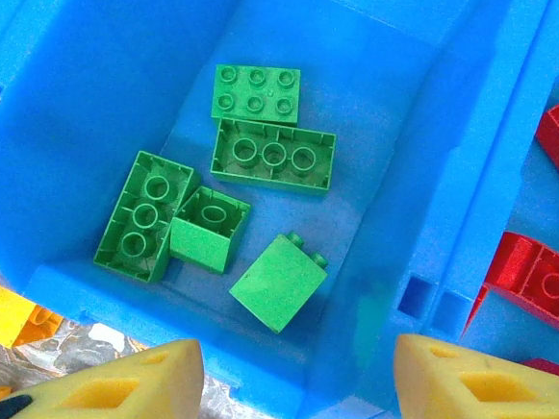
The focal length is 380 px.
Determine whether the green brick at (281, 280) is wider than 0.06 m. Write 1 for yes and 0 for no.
0
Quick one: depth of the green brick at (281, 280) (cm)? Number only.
18.3
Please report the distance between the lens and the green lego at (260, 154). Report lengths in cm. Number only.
20.7
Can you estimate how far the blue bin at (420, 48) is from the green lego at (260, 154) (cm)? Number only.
12.5
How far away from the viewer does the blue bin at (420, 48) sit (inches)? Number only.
9.3
